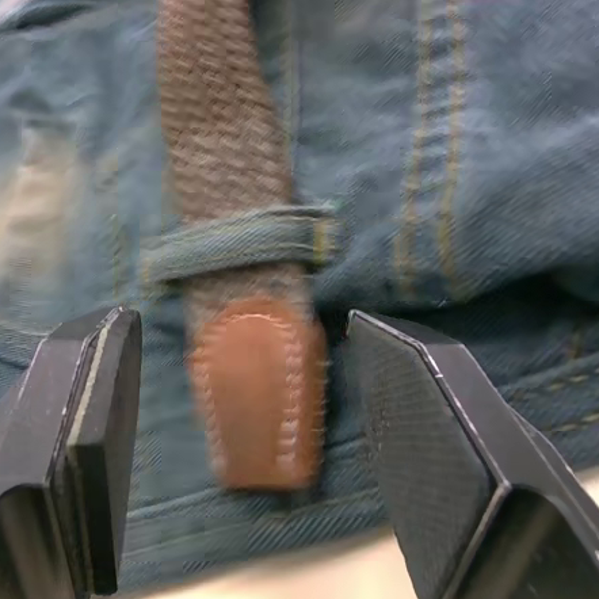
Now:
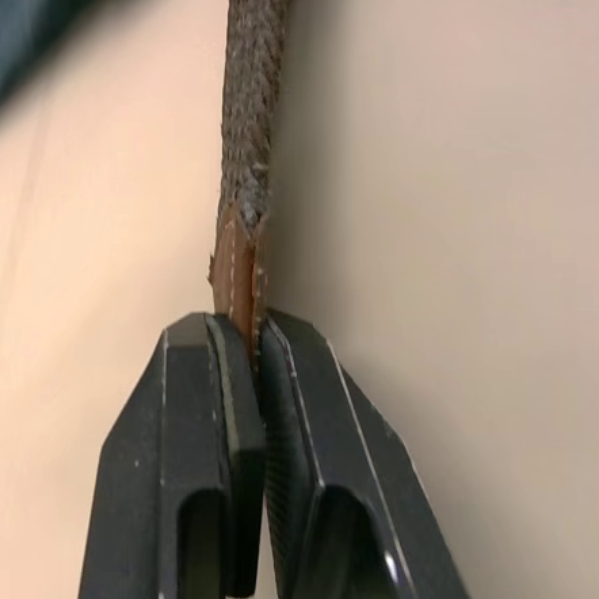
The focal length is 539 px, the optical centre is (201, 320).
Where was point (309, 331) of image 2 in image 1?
on the gripper
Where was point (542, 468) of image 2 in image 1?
out of view
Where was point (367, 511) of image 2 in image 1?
on the gripper
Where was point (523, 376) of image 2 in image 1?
out of view
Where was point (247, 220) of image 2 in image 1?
moved
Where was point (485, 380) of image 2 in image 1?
out of view
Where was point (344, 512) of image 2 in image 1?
on the gripper
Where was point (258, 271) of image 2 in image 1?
moved
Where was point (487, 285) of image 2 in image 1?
out of view
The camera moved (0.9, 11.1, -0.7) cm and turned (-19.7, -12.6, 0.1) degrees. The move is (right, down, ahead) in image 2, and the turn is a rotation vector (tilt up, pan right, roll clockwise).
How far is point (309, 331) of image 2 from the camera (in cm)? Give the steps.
Match in image 1: it moves with the camera, so can't triangulate
Estimated depth ≈ 7.8 cm
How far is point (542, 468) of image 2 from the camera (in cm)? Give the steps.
Match in image 1: out of view, so can't triangulate
Estimated depth ≈ 7.5 cm
